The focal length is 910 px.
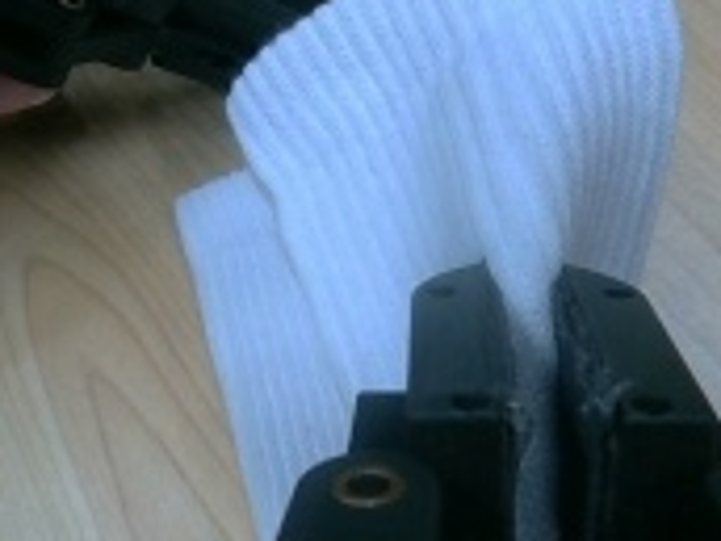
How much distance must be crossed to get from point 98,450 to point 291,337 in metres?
0.048

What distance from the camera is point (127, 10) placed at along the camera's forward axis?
20.0 centimetres

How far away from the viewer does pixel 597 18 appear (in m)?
0.105

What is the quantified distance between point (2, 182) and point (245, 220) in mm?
75

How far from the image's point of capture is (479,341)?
84mm

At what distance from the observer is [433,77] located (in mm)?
109

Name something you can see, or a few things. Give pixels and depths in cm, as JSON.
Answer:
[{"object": "sock", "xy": [467, 94], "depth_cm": 10.4}]

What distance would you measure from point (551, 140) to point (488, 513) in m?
0.044

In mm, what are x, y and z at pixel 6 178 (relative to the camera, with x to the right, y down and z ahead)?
(-92, -24, 246)

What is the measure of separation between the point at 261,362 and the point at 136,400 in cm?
3.1

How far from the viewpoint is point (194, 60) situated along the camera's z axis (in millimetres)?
218

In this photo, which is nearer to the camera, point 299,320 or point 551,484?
point 551,484

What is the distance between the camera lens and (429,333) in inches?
3.36

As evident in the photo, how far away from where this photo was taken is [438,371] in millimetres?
79

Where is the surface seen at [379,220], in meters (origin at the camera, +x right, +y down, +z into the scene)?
(0.003, -0.006, 0.114)

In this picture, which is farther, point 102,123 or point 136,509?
point 102,123

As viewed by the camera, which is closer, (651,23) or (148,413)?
(651,23)

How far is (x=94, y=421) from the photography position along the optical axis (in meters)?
0.202
